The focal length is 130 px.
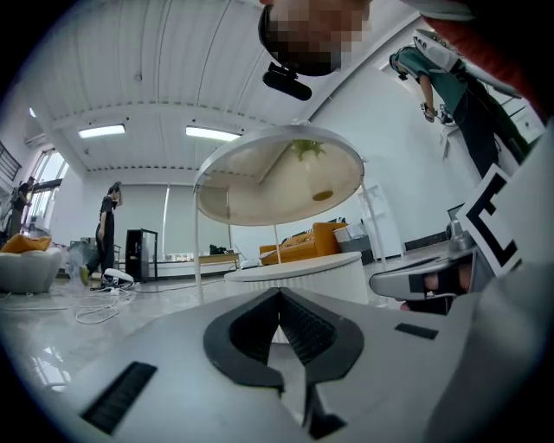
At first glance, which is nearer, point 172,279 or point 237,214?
point 237,214

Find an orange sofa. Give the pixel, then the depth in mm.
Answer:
(303, 243), 1629 mm

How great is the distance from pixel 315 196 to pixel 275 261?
187.6cm

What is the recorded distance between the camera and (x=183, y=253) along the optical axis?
2776 millimetres

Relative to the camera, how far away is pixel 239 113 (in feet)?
6.599

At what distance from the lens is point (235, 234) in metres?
3.402

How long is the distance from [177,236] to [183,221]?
43.7cm

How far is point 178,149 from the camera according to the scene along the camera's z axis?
237.8 cm

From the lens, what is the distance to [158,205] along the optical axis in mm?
2704

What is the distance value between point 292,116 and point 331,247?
265.4cm

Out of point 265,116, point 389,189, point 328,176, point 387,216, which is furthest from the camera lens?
point 265,116

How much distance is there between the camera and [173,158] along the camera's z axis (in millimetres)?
2571

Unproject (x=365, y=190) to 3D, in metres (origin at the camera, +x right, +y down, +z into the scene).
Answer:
(0.289, -0.106, 0.377)

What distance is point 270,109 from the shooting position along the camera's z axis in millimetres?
2052

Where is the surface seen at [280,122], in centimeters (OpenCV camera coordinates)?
(4.9, -213.3, 237.2)

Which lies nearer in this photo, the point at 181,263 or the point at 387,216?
the point at 387,216

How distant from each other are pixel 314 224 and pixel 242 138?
4.364 ft

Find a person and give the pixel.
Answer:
(107, 228)

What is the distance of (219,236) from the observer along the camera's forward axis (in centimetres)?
331.2
